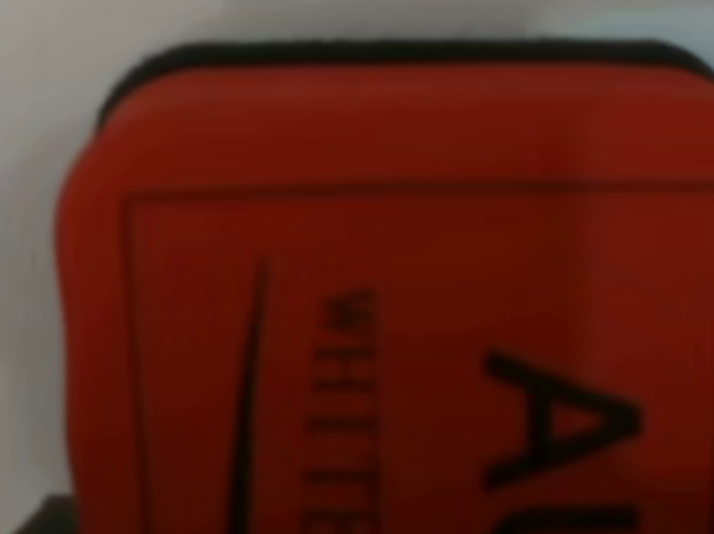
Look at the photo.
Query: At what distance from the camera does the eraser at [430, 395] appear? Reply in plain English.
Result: The depth of the eraser at [430, 395] is 90 mm.
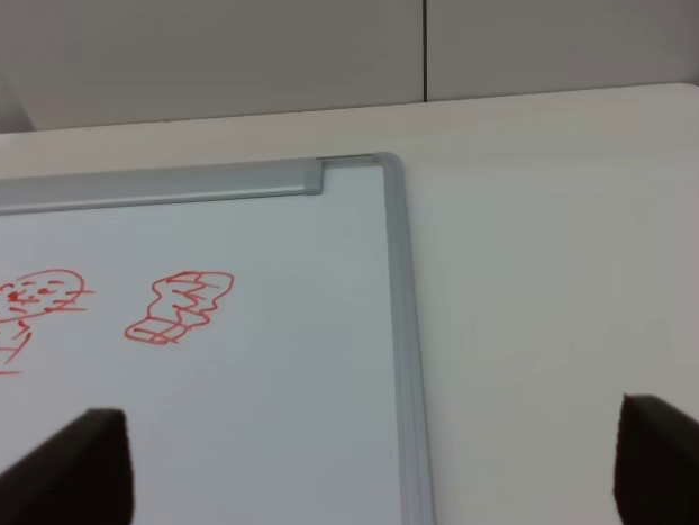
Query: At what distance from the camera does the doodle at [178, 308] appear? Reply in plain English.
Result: The depth of the doodle at [178, 308] is 503 mm.
